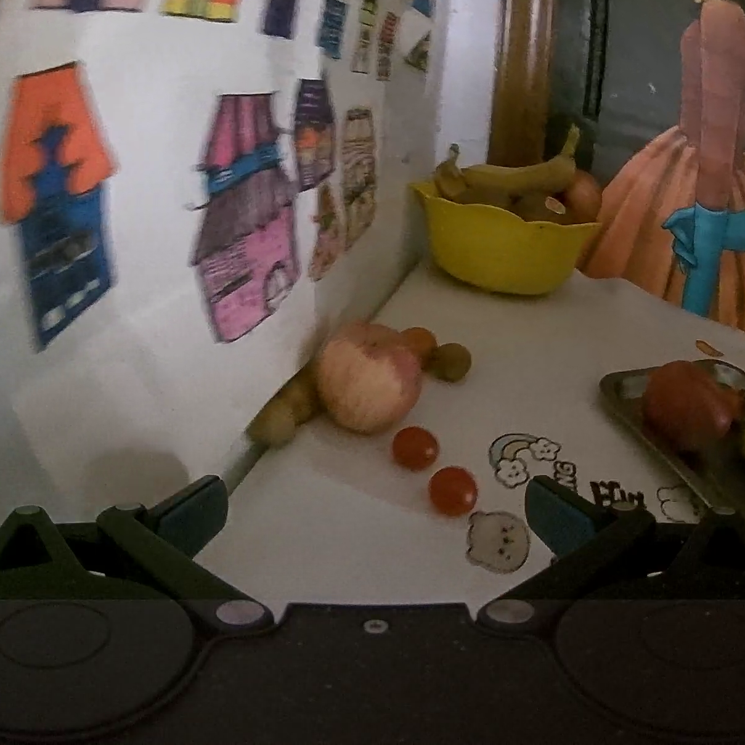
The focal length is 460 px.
Can you tell whether the small red tomato at x=413, y=445 is broader than 1 centimeter? Yes.
Which is at less depth: the yellow bowl at x=485, y=245 or the small red tomato at x=413, y=445? Answer in a sentence. The closer one is the small red tomato.
Taking depth into account, what's the distance between the small red tomato at x=413, y=445 and the large apple at x=369, y=379? Answer in a sentence. The distance is about 4.4 centimeters.
Could you tell me the width of the large apple at x=369, y=379? Answer in a sentence. My estimate is 5.9 centimeters.
Please tell me the depth of the metal tray at x=721, y=479 as seen from the camera. Answer in a sentence. I'd say 25.2 centimeters.
